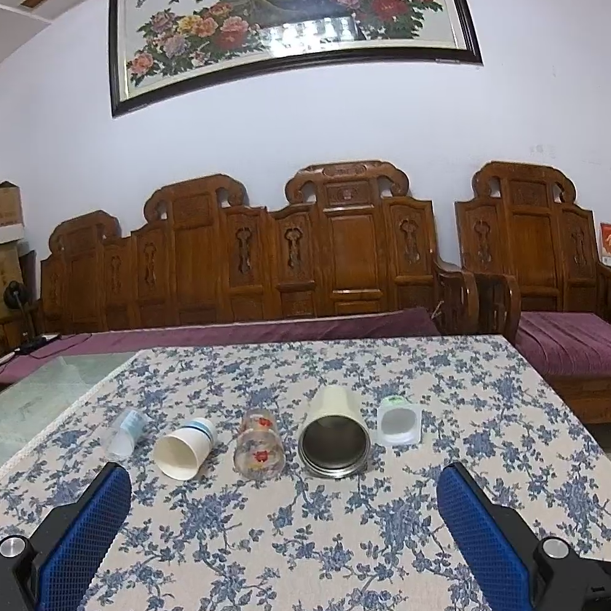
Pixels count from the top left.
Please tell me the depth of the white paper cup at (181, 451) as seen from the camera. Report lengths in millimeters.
488

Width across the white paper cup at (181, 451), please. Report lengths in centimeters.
6.0

